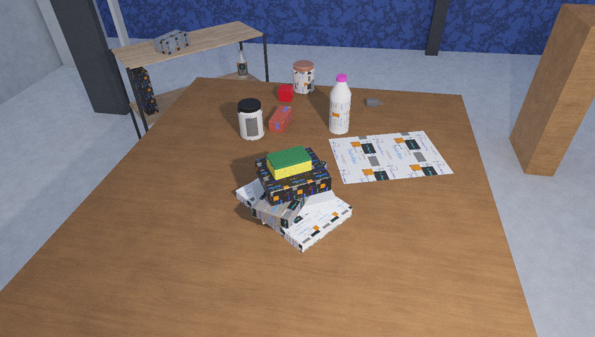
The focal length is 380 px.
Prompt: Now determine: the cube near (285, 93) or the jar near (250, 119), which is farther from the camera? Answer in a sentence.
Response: Measured from the camera, the farther of the cube near (285, 93) and the jar near (250, 119) is the cube.

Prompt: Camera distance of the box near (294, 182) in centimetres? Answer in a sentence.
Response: The distance between the lens and the box near (294, 182) is 80.4 centimeters.

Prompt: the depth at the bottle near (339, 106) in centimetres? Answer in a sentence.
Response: Along the camera's viewing axis, the bottle near (339, 106) is 110.0 centimeters out.

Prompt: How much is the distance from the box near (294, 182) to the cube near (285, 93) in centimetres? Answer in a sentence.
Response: The segment joining the box near (294, 182) and the cube near (285, 93) has a length of 58.1 centimeters.

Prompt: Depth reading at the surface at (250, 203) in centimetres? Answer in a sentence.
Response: The image puts the surface at (250, 203) at a depth of 89.6 centimeters.

